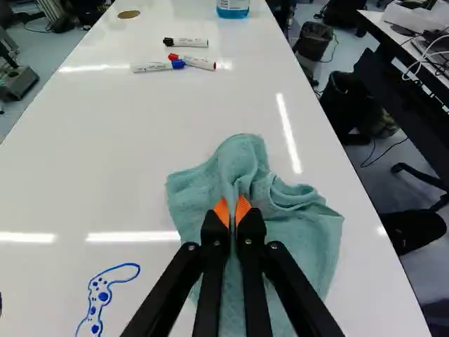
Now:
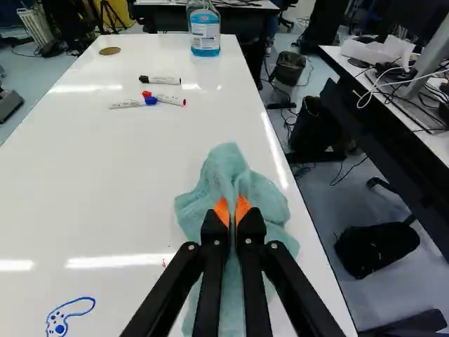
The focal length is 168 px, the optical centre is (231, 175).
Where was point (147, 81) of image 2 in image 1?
[172, 44]
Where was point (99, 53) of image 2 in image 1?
[118, 16]
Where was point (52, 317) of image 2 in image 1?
[95, 284]
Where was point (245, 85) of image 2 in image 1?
[279, 49]
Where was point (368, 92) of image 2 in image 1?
[417, 62]
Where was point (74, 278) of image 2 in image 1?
[115, 243]
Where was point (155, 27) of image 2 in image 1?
out of view
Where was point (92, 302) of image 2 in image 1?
[137, 268]
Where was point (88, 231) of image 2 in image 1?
[125, 196]
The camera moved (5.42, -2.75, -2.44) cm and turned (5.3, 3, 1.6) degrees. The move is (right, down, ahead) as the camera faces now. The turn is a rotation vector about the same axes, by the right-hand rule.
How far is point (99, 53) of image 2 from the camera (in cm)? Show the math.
Same point in image 1: (118, 16)
Lens distortion: too large to triangulate
Depth by eye: about 57.9 cm
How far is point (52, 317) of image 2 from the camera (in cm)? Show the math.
Same point in image 1: (95, 284)
Lens distortion: too large to triangulate
Depth by eye: about 18.3 cm
